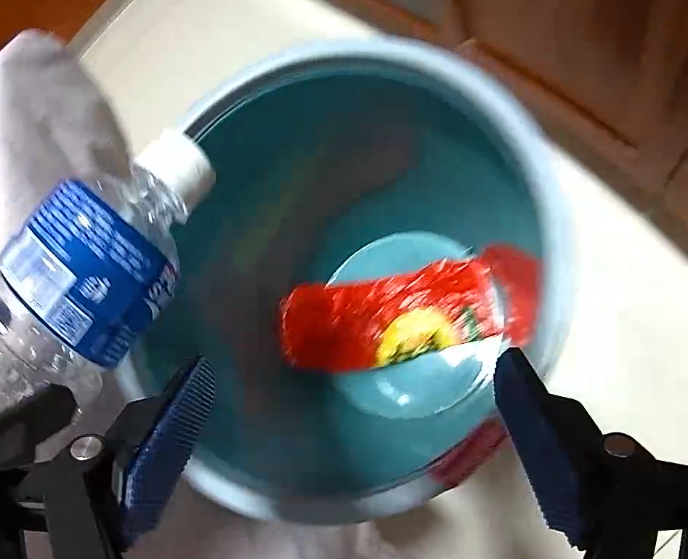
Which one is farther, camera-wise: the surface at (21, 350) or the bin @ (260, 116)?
the bin @ (260, 116)
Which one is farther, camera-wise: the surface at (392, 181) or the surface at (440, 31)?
the surface at (440, 31)
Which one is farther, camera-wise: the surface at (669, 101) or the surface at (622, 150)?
the surface at (622, 150)
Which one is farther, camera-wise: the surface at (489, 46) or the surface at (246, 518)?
the surface at (489, 46)
